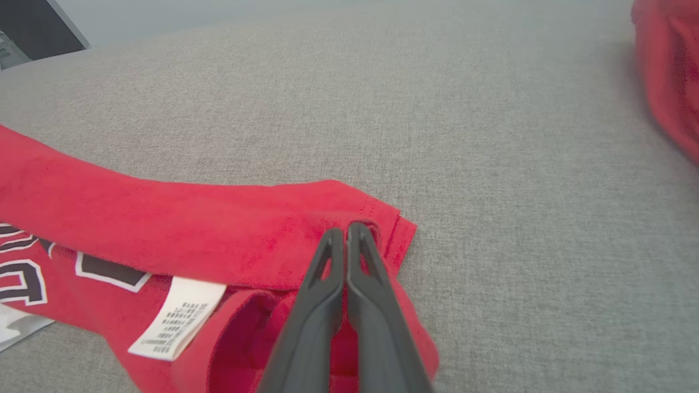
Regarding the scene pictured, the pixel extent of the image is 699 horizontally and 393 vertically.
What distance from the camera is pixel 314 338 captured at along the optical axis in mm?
65

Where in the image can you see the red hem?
(341, 208)

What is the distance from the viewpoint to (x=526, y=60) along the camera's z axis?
224 millimetres

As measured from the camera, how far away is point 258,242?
0.139 meters

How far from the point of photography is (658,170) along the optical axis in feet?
0.517

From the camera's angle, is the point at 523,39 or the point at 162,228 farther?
the point at 523,39

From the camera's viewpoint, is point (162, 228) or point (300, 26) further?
point (300, 26)

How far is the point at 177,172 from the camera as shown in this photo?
21.3 centimetres

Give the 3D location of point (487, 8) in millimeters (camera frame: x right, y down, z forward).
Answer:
(116, -157, 282)

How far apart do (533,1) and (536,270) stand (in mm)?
248

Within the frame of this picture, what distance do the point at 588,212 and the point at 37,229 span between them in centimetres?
26.7

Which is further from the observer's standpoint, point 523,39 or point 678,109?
point 523,39

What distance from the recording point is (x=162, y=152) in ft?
0.751

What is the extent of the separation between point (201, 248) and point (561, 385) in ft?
0.488

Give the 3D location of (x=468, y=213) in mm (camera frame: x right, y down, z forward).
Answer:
(57, 8, 160)

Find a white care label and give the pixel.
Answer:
[178,317]

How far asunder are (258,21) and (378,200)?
0.973 feet

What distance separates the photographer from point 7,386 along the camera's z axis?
15.5 centimetres

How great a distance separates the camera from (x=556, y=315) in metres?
0.128
